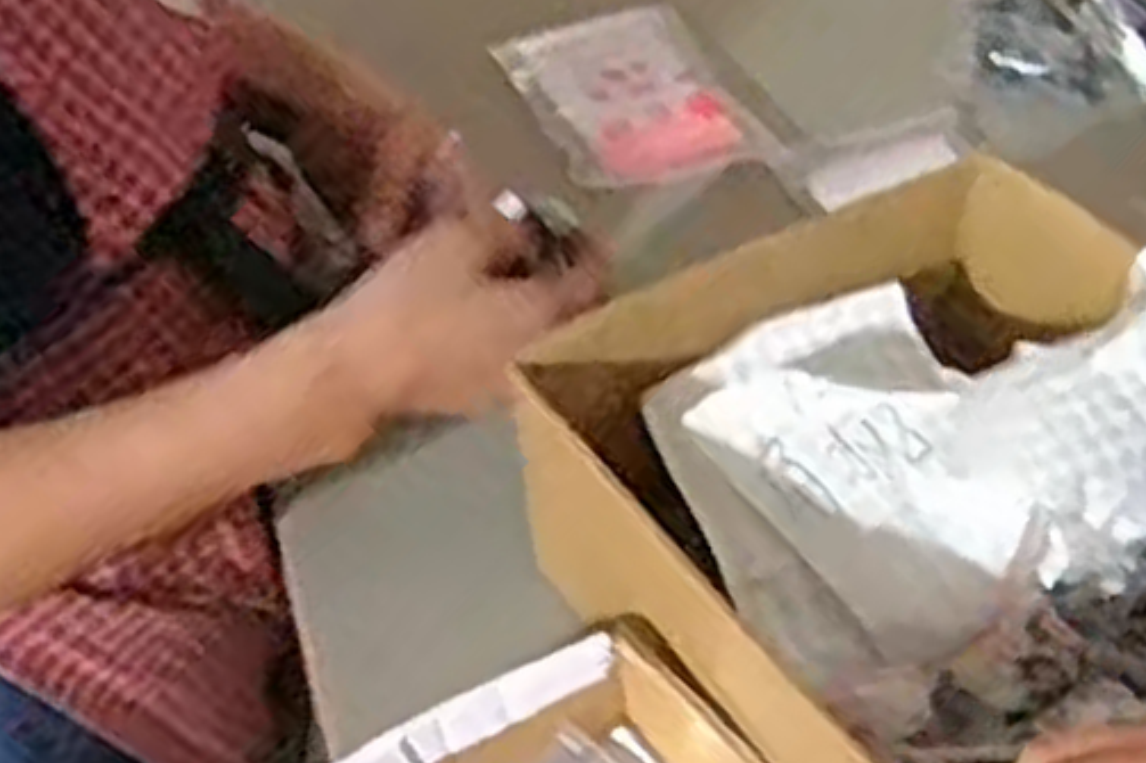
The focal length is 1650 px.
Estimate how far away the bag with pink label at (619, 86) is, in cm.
94.5
